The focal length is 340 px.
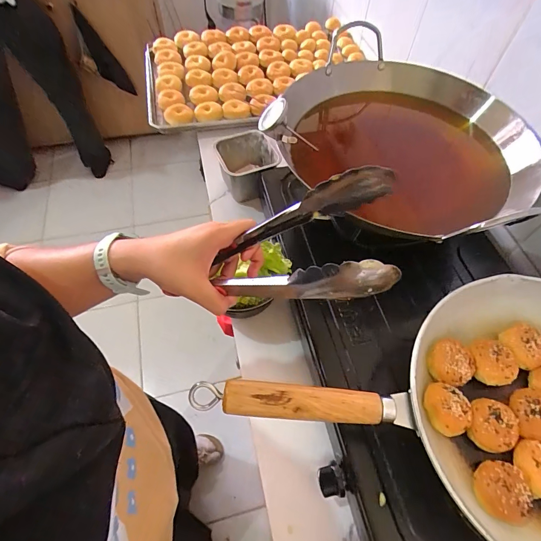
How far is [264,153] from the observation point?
2.426 ft

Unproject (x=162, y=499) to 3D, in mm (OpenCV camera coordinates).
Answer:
(-106, 224, 333)

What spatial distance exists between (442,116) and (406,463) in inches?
22.66

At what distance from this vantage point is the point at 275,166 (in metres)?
0.67

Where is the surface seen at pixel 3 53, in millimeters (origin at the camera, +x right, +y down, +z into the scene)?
(-995, -811, 1271)

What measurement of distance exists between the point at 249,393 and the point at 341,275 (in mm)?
154

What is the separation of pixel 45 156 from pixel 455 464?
6.304 ft

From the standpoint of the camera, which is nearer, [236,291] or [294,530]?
[236,291]

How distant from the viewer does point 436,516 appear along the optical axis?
0.38m

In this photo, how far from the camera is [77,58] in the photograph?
4.785 ft

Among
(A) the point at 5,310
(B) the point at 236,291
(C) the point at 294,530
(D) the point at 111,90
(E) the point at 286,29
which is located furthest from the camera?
(D) the point at 111,90

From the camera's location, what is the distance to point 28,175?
155.6 centimetres

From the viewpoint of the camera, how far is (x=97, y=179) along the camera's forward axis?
1723mm

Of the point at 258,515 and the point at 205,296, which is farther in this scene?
the point at 258,515

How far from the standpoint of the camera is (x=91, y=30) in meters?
1.42

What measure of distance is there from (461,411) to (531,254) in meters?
0.35

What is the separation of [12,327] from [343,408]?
0.886 ft

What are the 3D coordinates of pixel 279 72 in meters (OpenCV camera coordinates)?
(0.025, -0.537, 0.924)

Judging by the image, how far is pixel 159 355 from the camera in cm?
153.5

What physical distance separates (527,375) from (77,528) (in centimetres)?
48.5

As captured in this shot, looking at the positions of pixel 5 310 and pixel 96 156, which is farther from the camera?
pixel 96 156

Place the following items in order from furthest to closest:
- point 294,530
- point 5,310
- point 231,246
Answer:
point 294,530 > point 231,246 > point 5,310

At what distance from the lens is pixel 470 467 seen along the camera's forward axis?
1.225 feet
